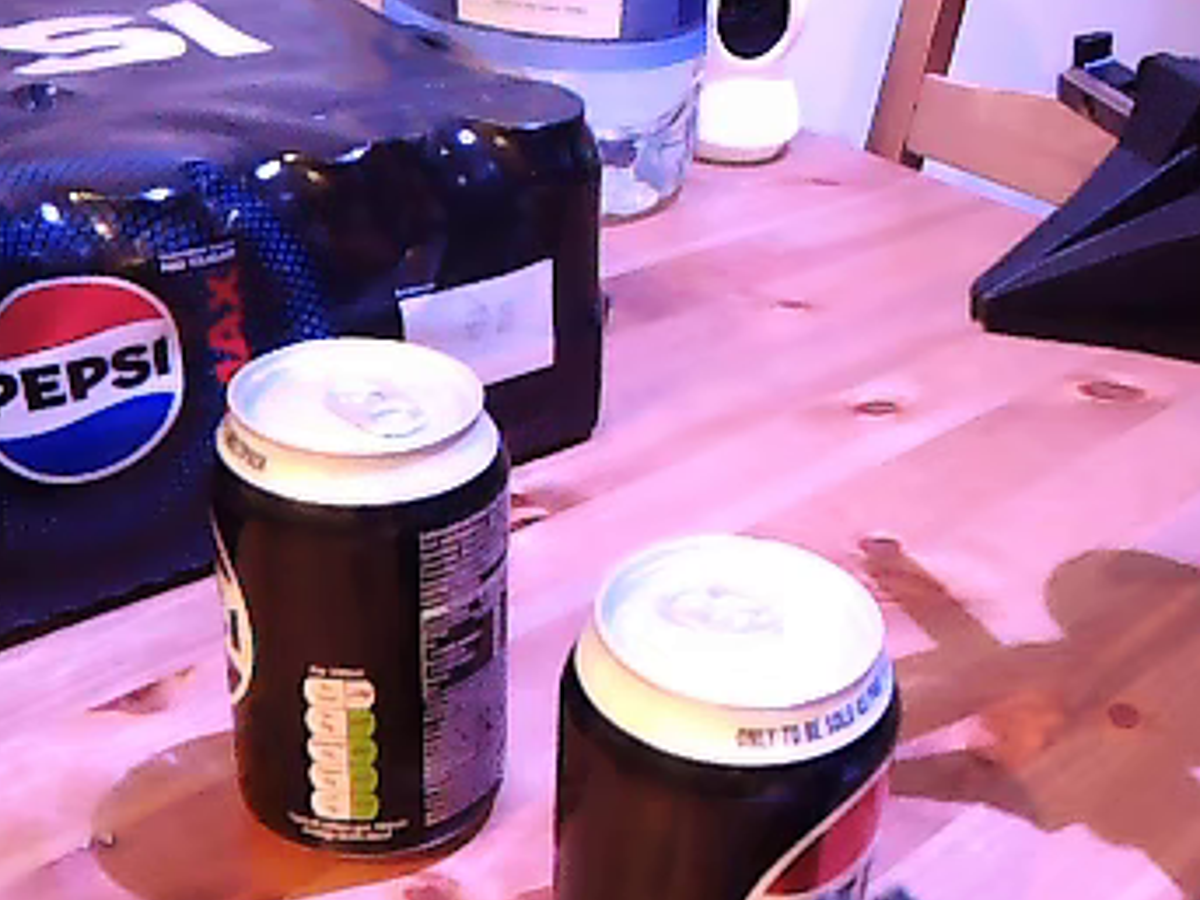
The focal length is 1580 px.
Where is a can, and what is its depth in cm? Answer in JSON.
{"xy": [358, 453], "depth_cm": 33.3}
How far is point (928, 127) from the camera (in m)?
0.97
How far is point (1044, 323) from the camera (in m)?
0.38
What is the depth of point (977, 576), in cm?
53.4
